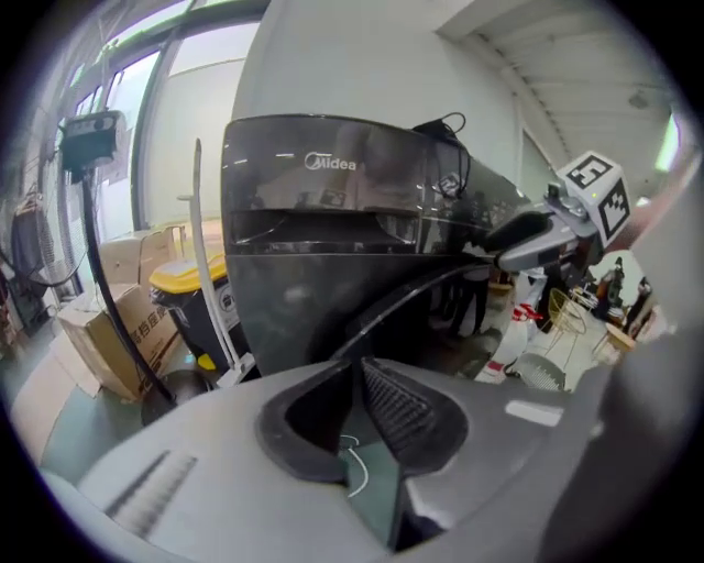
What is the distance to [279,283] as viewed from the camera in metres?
0.161

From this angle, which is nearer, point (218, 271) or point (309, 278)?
point (309, 278)

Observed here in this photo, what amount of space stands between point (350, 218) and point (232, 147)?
128 mm

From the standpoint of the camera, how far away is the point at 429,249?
0.184 metres

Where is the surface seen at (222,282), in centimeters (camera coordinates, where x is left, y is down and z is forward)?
(52.0, 0.6, 55.6)

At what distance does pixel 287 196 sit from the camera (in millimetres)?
131

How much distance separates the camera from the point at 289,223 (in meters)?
0.141

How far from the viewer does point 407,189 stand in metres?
0.150

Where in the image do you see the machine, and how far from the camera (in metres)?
[330,252], 0.160 metres

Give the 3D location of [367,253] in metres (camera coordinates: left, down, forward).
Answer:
(-0.014, -0.028, 0.169)

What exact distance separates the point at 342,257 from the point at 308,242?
0.121 feet

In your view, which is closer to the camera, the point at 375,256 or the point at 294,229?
the point at 294,229

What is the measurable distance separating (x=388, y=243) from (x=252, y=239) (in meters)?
0.135

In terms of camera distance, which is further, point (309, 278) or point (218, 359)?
point (218, 359)

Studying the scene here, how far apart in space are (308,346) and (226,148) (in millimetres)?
235

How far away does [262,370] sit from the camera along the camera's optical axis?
20.4cm

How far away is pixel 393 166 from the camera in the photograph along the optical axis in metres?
0.138

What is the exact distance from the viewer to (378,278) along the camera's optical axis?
185 millimetres
